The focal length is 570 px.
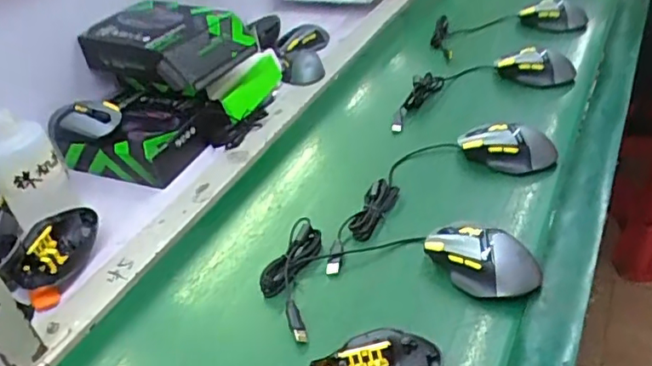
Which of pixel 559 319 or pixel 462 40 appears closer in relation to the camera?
pixel 559 319

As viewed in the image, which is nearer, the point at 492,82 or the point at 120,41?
the point at 120,41

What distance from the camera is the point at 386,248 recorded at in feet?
2.066

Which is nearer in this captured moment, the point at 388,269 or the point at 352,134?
the point at 388,269

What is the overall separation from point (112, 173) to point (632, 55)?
2.628 ft

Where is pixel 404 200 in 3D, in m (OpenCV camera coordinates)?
(0.096, 0.021, 0.693)

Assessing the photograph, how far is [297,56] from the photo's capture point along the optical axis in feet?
3.364

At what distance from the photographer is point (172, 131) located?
764 millimetres

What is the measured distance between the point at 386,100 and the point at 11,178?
66.7 cm

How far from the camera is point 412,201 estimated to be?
0.689 meters

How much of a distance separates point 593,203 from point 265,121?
0.466 metres

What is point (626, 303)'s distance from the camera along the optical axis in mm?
1361

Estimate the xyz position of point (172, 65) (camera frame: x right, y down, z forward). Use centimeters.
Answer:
(-20.7, -15.9, 76.8)

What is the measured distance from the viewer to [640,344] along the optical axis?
4.498 feet

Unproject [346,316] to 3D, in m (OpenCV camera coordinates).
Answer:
(0.021, 0.142, 0.608)

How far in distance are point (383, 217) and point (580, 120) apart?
32.9cm

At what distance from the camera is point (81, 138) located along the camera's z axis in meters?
0.762

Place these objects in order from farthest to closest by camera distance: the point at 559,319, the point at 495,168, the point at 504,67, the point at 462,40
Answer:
the point at 462,40 > the point at 504,67 > the point at 495,168 > the point at 559,319

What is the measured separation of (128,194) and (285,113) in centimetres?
27.0

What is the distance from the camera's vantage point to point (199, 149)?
80.2 centimetres

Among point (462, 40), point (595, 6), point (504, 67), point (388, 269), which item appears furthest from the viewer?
point (595, 6)

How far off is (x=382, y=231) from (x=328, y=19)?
0.627 metres

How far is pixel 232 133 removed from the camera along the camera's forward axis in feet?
2.772
